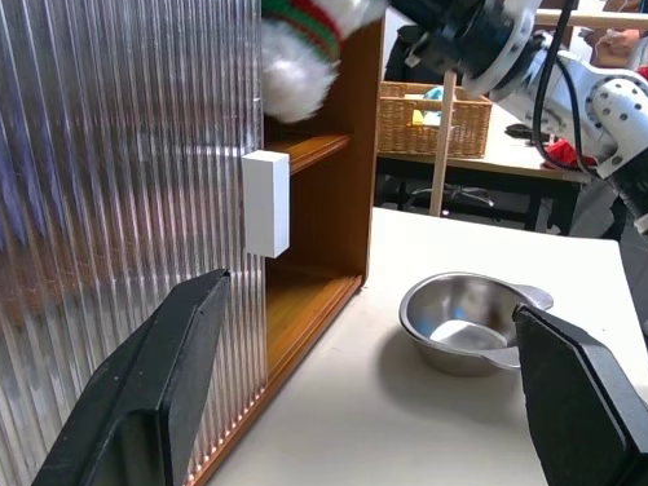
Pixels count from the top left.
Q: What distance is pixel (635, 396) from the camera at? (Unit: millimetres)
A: 73
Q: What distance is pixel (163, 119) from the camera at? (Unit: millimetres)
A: 219
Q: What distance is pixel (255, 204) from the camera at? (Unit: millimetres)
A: 285
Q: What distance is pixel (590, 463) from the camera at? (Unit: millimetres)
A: 74
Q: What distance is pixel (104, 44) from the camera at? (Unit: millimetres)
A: 185
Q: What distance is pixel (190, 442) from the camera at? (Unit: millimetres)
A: 81
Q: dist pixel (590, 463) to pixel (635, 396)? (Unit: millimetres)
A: 12
